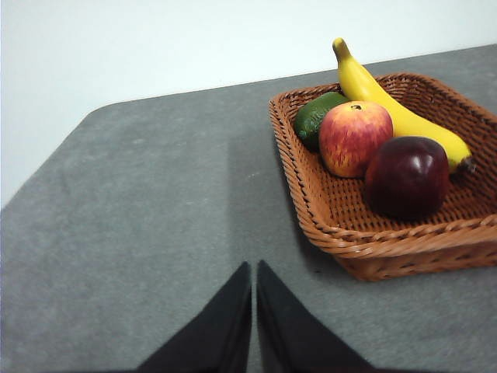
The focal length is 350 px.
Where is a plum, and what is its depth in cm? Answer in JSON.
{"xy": [405, 176], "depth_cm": 27.1}
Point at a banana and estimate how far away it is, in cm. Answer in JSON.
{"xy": [396, 109], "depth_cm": 36.9}
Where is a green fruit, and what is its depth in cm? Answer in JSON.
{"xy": [314, 116], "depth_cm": 38.2}
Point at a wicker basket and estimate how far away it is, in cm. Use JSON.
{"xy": [373, 249], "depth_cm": 20.4}
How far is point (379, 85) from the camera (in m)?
0.44
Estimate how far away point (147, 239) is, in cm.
33.0
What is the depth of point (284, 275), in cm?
27.3
